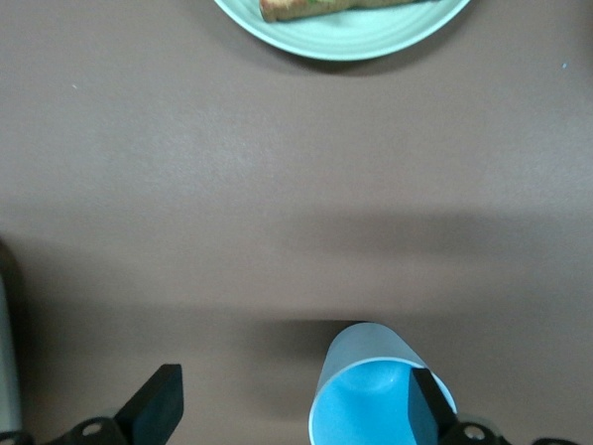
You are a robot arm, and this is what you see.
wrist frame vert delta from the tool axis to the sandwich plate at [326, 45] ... up by 17.9 cm
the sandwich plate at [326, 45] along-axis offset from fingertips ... 9.2 cm
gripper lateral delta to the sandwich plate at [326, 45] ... right by 1.4 cm
